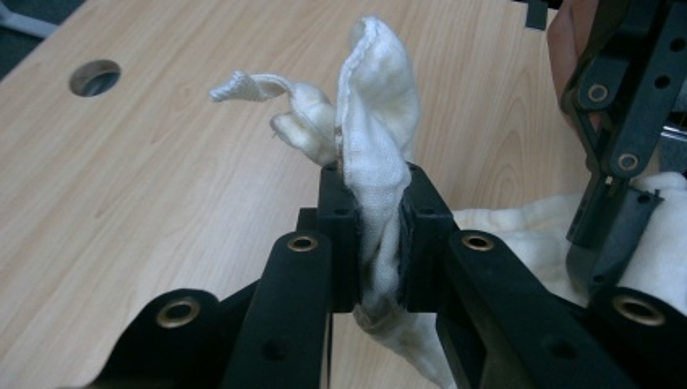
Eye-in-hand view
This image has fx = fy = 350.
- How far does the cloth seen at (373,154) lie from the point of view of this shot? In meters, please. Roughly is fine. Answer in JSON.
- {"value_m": 0.09}
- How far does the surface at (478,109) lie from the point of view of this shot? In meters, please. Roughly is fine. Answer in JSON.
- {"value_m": 0.32}
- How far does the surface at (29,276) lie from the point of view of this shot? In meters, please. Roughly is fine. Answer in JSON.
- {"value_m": 0.26}
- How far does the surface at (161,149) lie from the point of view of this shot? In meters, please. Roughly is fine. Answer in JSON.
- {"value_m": 0.30}
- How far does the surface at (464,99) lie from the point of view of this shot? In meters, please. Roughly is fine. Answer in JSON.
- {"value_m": 0.32}
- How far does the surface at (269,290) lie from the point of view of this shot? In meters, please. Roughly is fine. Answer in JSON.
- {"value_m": 0.06}
